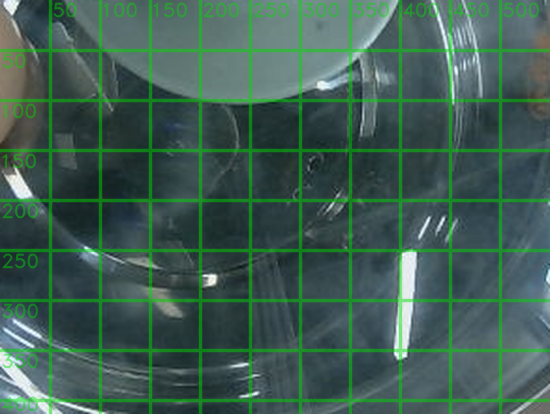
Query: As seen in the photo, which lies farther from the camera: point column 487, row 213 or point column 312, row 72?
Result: point column 487, row 213
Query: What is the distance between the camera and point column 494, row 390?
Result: 221 mm
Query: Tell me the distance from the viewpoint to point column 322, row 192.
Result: 294 mm
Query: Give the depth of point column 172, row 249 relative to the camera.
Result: 289 mm
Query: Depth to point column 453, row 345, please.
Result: 237 mm
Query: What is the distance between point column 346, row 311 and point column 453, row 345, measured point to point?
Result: 38 mm
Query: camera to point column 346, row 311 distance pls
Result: 262 mm
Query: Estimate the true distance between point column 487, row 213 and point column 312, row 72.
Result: 100 mm
